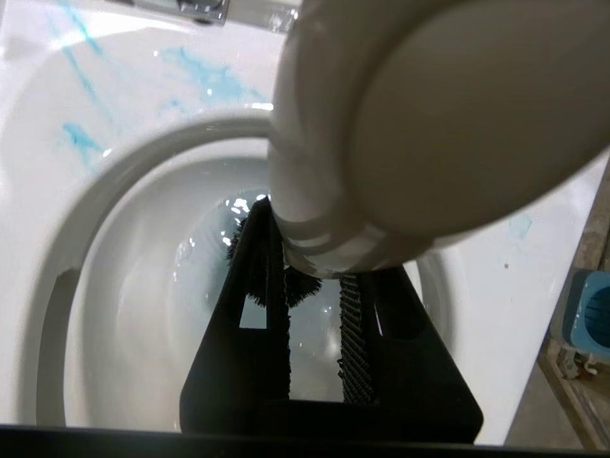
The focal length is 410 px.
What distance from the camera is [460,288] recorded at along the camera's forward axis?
269 mm

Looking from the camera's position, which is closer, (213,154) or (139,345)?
(213,154)

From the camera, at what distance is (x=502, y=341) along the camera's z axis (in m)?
0.270

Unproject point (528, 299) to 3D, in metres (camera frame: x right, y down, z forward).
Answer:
(0.141, 0.045, 0.271)

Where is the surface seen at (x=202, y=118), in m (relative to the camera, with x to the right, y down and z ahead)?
(-0.062, -0.066, 0.244)

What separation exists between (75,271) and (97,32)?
16.2cm

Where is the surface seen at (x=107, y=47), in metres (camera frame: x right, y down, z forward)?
(-0.117, -0.107, 0.233)

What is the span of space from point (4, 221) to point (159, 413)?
223mm

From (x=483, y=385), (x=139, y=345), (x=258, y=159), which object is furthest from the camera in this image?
(x=139, y=345)

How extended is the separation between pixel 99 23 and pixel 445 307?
28.1 cm

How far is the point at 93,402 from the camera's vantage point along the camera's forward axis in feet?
1.036

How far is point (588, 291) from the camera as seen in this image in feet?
1.720

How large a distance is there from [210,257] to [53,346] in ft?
0.538

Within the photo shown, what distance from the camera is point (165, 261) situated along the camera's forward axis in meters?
0.370

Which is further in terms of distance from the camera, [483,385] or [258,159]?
[258,159]

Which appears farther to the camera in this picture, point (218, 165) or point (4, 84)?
point (218, 165)

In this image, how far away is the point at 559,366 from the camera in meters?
0.654

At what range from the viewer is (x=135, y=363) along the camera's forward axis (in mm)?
360

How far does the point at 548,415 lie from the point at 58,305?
0.755m

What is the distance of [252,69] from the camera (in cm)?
24.1

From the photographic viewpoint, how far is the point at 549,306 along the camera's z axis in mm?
273

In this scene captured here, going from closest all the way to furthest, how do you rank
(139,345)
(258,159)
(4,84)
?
(4,84), (258,159), (139,345)

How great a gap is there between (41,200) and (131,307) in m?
0.146
